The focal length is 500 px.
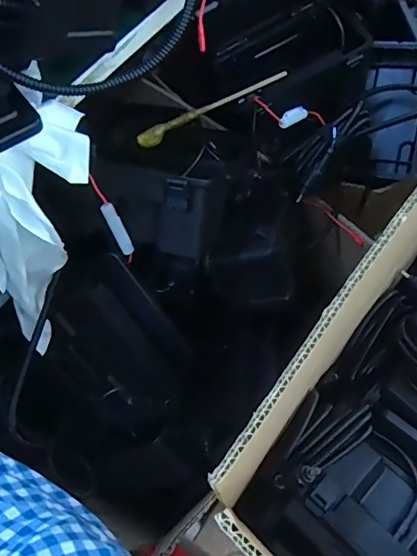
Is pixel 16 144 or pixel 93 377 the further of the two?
pixel 93 377

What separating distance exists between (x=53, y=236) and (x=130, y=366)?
0.696 ft

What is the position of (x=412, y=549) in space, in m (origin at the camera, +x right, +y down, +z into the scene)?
(0.186, 0.248, 0.459)

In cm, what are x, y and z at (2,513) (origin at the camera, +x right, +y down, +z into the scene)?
(-17.3, 19.8, 42.7)

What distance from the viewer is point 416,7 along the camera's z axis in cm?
68.2

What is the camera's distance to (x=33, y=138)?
15.06 inches

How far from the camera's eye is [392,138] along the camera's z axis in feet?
2.16

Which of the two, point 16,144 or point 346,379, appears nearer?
point 16,144

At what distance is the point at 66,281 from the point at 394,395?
359mm

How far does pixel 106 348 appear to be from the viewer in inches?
22.28

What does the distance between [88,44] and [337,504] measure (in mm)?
452

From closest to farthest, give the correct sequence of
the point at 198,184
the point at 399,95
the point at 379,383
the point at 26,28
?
1. the point at 26,28
2. the point at 198,184
3. the point at 379,383
4. the point at 399,95

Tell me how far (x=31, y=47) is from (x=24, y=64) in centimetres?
1.2

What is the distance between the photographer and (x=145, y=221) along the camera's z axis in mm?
484

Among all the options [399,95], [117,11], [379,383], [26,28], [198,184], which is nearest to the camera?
[26,28]

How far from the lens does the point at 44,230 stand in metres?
0.41

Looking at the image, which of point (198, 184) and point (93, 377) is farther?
point (93, 377)

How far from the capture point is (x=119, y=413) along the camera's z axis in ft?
1.88

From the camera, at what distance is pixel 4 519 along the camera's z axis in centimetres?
42.4

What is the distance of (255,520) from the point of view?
1.636 feet

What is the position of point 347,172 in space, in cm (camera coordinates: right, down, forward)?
(18.4, -13.9, 66.4)

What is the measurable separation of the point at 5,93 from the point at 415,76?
1.764 feet

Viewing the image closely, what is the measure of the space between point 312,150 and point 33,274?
33.0 centimetres
